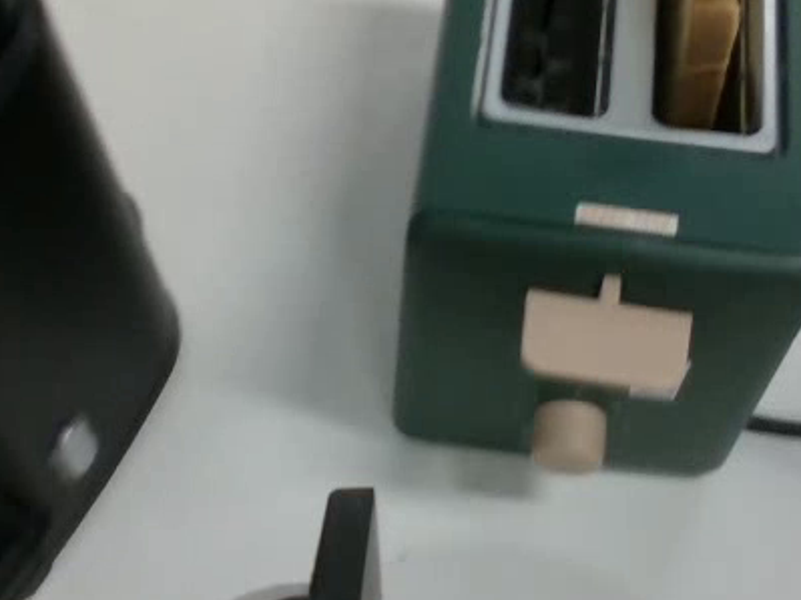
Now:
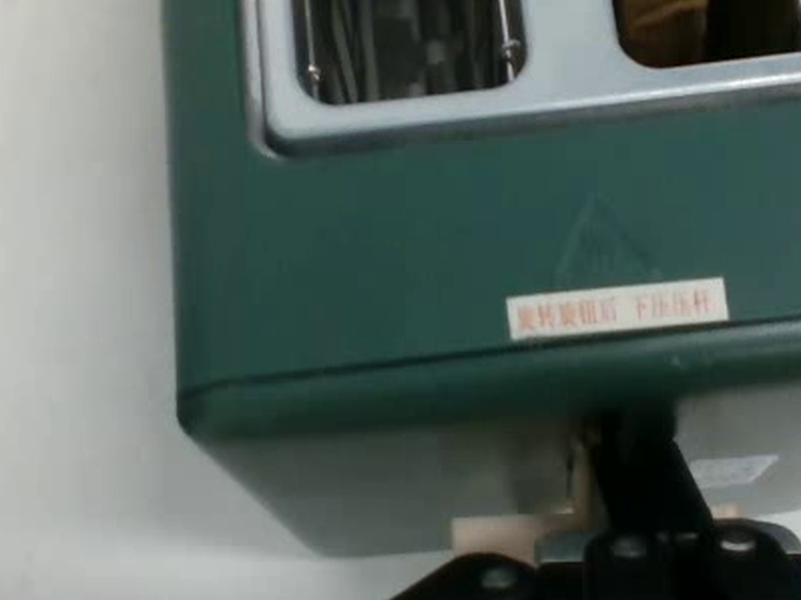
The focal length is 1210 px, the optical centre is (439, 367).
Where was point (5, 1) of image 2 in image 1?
[289, 90]
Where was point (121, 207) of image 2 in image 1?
[337, 220]
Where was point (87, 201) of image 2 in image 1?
[317, 212]
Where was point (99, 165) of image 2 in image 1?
[328, 194]
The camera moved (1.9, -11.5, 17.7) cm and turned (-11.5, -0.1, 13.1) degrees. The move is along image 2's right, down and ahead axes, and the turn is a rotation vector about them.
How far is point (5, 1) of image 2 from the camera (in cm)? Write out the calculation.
Match in image 1: (289, 90)
Lens distortion: small
Corrected for the turn = (289, 90) rotated by (11.5, 0.1, -13.1) degrees = (190, -134)
Disparity in x = 190 - 5 = 185 px
Pixels from centre = 190 - 439 = -249 px
Depth = (focal length · move right - pixels from centre · move ahead) / disparity = (1210 · 1.9 - (-249) · 17.7) / 185 = (2299 - (-4407.3)) / 185 = 6706.3 / 185 = 36.3 cm
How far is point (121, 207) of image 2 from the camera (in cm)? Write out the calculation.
Match in image 1: (337, 220)
Lens distortion: small
Corrected for the turn = (337, 220) rotated by (11.5, 0.1, -13.1) degrees = (274, -5)
Disparity in y = -5 - 207 = -212 px
Pixels from centre = -5 - 367 = -372 px
Depth = (focal length · move down - pixels from centre · move ahead) / disparity = (1210 · (-11.5) - (-372) · 17.7) / (-212) = (-13915 - (-6584.4)) / (-212) = -7330.6 / (-212) = 34.6 cm
